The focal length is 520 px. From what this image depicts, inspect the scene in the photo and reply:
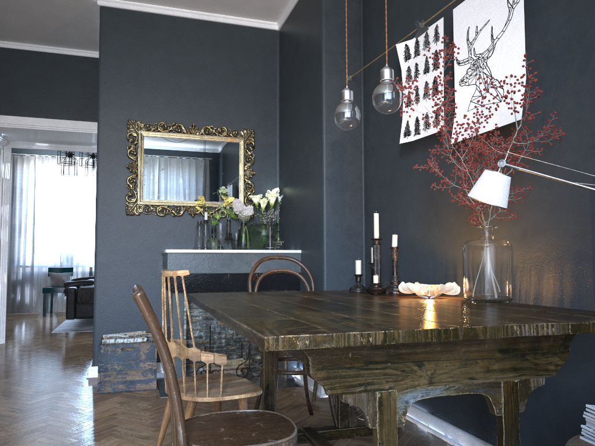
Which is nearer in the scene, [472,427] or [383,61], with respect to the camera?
[472,427]

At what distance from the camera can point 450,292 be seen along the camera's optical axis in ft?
6.97

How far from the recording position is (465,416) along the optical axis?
2.44 meters

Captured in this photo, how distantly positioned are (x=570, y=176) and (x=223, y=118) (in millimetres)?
3100

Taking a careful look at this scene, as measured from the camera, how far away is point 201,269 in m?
3.68

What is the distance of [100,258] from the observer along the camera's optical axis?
13.3 feet

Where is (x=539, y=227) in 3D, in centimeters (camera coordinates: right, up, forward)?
(95, 2, 202)

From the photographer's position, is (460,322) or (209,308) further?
(209,308)

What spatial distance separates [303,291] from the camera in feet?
8.86

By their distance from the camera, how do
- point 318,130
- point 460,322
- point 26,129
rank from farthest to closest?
1. point 26,129
2. point 318,130
3. point 460,322

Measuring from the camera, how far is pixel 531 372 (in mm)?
1482

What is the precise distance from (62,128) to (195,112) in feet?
5.29

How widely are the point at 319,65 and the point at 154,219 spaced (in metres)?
1.79

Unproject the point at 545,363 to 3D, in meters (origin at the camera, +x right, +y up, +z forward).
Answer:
(0.72, -0.39, 1.50)

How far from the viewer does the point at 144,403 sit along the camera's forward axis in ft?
10.5

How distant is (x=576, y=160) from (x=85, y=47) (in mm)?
4742

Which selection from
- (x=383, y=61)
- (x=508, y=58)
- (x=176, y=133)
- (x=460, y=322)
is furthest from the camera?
(x=176, y=133)

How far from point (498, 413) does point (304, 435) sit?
4.12 feet

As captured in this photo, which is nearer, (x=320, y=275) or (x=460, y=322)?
(x=460, y=322)

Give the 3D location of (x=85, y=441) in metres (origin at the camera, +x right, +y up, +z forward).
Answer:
(-1.05, -1.04, 2.54)

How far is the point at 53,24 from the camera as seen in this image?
458 cm

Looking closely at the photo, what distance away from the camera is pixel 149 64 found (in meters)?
4.24

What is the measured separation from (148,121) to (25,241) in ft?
19.8
